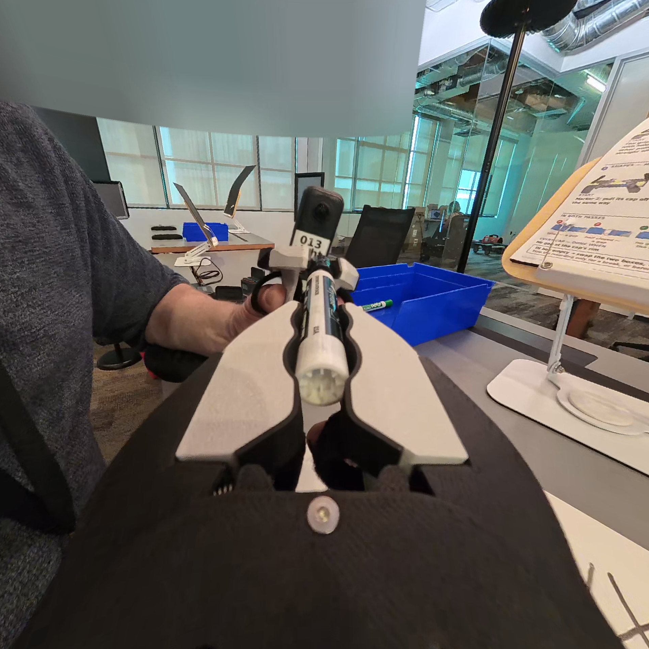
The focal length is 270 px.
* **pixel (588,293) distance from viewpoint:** 31 centimeters
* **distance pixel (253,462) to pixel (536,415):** 41 centimeters
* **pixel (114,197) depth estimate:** 239 centimeters
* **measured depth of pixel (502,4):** 132 centimeters
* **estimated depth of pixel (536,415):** 35 centimeters
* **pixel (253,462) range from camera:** 7 centimeters
